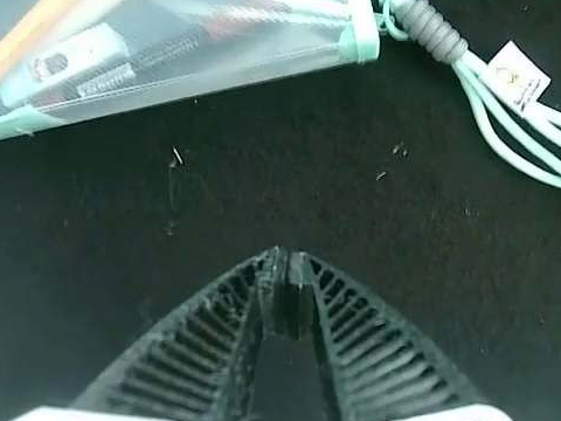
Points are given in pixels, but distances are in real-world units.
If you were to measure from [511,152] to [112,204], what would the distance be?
204mm

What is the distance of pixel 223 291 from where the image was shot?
121mm

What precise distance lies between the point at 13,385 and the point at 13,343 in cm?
2.0

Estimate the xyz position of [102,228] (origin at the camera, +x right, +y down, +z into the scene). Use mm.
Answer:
(-90, 9, 277)

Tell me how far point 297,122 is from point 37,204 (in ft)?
0.453

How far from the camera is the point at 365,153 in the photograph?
268 mm

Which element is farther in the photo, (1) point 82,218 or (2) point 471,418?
(1) point 82,218

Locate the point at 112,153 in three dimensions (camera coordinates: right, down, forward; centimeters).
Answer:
(-8.6, -2.9, 27.9)

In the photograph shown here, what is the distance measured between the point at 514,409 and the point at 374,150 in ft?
0.475

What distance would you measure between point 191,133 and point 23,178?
87 mm

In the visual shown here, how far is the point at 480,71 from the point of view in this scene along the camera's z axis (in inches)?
9.87

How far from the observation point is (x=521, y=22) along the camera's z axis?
10.34 inches

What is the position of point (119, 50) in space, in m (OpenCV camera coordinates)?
(-0.078, -0.078, 0.264)

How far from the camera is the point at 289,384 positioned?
26.4cm

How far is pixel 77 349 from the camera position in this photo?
274 mm

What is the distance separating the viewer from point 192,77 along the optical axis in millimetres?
258

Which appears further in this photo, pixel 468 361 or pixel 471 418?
pixel 468 361

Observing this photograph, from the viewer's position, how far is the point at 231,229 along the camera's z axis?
0.890 ft

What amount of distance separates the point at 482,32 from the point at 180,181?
6.87 inches

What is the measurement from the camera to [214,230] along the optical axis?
272 millimetres

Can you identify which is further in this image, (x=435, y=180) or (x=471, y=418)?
(x=435, y=180)
